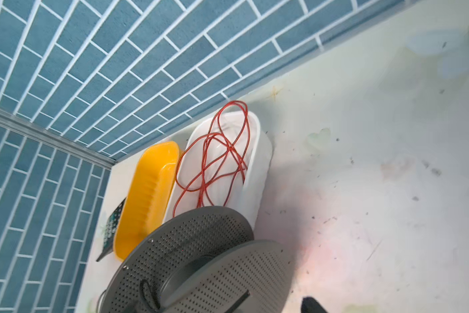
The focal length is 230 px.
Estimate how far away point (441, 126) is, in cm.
24.7
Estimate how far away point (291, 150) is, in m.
0.356
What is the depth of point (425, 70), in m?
0.274
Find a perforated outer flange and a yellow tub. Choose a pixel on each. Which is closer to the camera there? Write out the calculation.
Perforated outer flange: at (205, 231), depth: about 24.6 cm
Yellow tub: at (152, 184), depth: about 56.6 cm
Depths: 24.6 < 56.6
Answer: perforated outer flange
